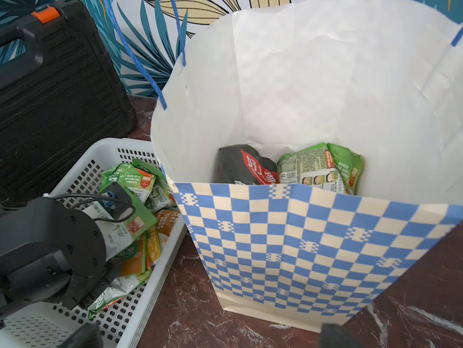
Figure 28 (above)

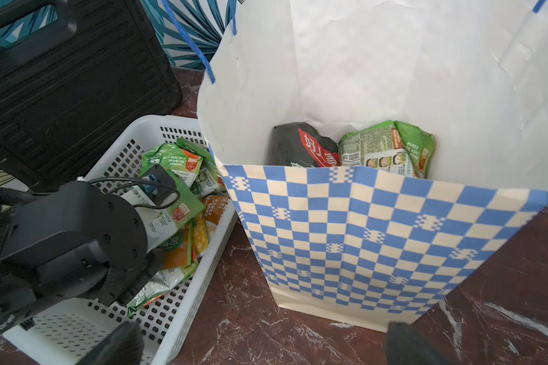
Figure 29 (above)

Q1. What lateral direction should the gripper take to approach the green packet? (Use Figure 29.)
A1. left

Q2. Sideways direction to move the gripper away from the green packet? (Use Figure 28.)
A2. right

